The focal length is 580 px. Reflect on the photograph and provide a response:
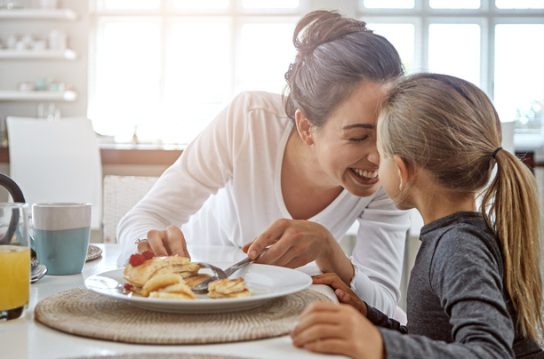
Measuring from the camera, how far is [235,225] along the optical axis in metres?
1.64

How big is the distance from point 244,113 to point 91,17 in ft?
15.8

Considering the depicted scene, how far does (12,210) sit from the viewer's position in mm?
677

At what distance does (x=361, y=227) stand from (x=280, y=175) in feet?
0.83

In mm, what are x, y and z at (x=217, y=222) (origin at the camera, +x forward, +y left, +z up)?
(1708, 162, -128)

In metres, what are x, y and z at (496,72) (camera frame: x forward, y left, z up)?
(5.74, -2.20, 1.05)

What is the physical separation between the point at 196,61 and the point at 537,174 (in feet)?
11.3

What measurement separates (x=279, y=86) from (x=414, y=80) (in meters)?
4.80

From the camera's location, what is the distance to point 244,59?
5.80 metres

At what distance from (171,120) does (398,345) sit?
5364 mm

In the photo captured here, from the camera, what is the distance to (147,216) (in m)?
1.36

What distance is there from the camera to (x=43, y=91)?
5402 mm

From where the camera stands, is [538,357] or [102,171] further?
[102,171]

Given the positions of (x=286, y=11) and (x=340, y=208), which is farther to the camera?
(x=286, y=11)

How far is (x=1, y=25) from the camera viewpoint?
560cm

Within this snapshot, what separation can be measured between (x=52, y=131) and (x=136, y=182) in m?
0.86

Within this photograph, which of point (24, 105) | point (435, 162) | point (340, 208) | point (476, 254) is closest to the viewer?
point (476, 254)

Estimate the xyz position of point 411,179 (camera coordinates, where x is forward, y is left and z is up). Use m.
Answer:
(1.06, -0.25, 0.00)

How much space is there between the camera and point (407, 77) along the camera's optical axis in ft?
3.74

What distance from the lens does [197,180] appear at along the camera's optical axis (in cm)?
153

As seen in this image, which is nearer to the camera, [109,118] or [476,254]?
[476,254]

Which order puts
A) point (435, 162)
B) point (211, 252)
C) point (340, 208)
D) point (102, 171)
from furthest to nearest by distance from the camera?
point (102, 171), point (340, 208), point (211, 252), point (435, 162)

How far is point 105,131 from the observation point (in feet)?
19.2
